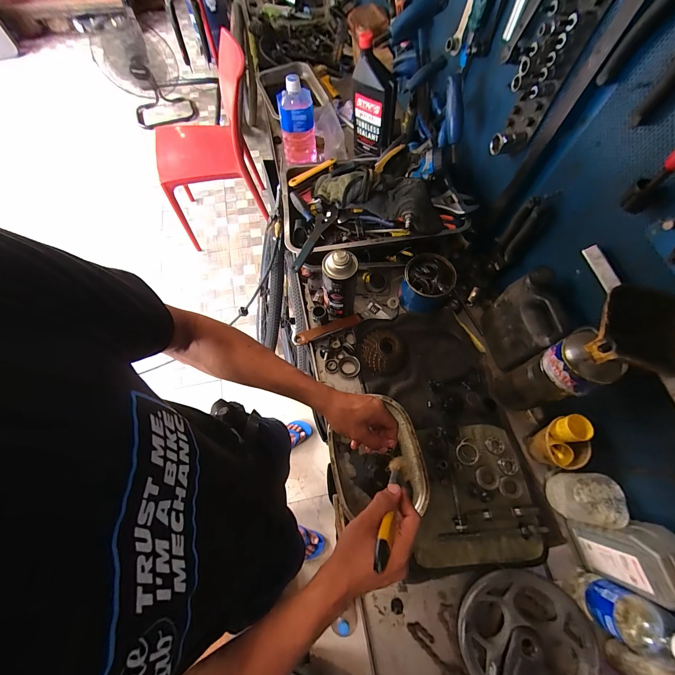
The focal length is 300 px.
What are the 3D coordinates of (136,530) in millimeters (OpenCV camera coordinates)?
(-142, 137, 211)

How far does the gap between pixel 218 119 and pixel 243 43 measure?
0.508 metres

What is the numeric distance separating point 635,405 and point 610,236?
0.252 meters

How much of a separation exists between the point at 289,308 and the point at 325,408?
0.966 meters

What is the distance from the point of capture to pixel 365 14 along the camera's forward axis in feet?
2.973

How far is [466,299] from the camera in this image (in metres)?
0.665

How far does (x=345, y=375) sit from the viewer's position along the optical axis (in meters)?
0.606

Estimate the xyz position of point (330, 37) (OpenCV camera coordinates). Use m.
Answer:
(-0.025, -1.111, 1.103)

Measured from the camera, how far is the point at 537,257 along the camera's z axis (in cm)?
52.4

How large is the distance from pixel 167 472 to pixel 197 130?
1.853 metres

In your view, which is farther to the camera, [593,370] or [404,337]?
[404,337]

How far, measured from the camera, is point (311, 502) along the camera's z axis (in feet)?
4.126

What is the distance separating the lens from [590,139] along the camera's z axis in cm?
40.9

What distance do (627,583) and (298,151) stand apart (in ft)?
3.362

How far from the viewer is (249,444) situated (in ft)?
1.634

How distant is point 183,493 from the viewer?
0.261 m

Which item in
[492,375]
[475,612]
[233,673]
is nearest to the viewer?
[233,673]

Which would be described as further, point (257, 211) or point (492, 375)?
point (257, 211)

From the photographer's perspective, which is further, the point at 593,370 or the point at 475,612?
the point at 475,612

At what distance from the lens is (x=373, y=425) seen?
0.497m

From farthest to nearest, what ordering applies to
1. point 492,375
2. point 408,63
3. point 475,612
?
point 408,63
point 492,375
point 475,612

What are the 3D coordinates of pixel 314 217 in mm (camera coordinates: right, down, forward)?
(-50, -269, 666)

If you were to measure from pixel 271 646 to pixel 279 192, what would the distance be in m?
0.845
